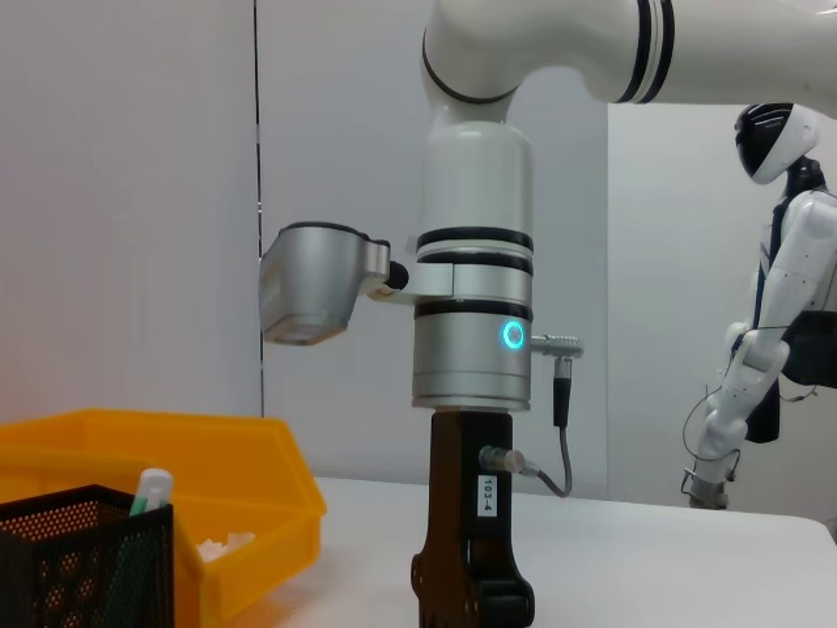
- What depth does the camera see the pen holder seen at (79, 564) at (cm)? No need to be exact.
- 35 cm
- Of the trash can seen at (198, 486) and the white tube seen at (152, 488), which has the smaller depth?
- the white tube
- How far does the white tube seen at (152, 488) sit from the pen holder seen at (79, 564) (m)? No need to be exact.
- 0.05 m
